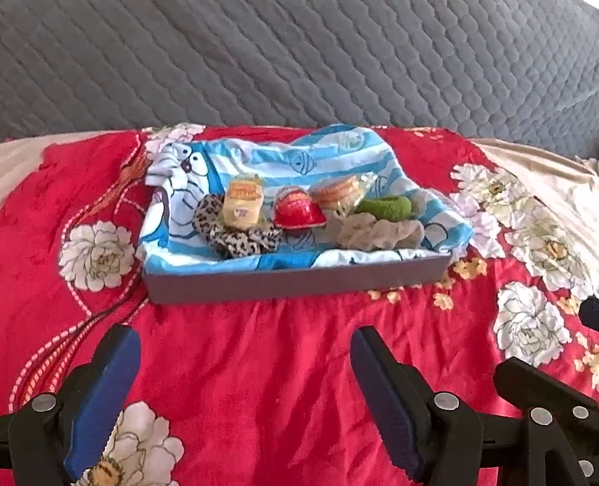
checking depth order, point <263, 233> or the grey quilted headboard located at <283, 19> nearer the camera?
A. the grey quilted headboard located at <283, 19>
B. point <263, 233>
B
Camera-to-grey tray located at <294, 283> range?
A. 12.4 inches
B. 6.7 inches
A
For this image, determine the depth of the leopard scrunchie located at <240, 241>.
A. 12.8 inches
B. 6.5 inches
A
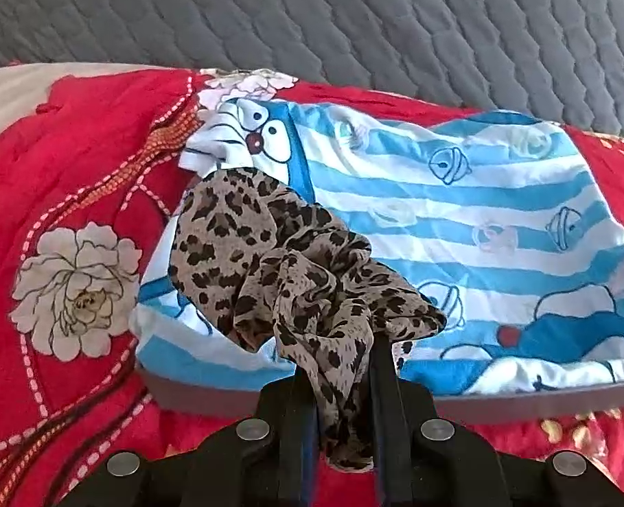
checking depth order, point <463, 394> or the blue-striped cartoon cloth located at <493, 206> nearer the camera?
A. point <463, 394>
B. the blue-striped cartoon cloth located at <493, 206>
A
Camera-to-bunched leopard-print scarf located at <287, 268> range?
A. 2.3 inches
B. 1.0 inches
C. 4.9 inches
C
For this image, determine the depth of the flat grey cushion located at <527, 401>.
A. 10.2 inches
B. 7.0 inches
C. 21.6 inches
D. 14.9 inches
B
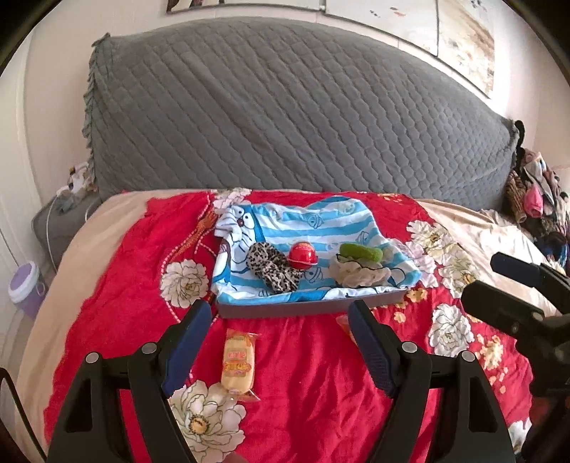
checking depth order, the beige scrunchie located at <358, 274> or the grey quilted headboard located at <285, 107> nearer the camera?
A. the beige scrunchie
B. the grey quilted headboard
A
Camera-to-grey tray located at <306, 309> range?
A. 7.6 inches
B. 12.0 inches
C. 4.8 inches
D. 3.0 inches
B
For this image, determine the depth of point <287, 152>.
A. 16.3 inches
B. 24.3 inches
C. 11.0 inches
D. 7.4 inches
B
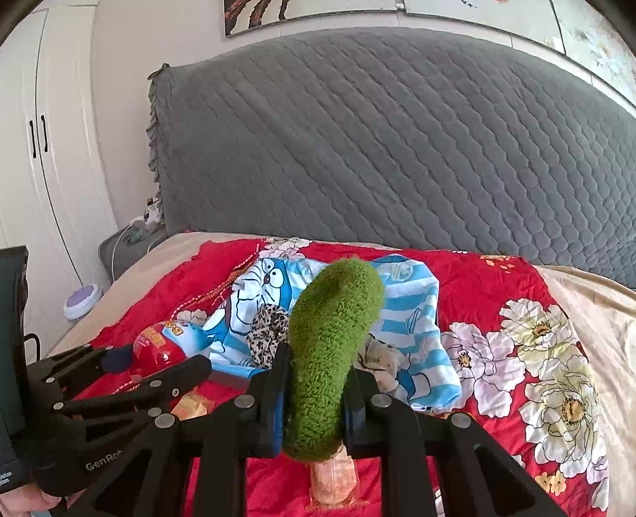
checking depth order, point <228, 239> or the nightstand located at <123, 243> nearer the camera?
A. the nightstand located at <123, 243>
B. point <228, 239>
B
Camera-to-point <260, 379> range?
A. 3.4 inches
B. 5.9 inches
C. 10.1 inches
A
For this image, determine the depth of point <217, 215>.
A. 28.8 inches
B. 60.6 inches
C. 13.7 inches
A
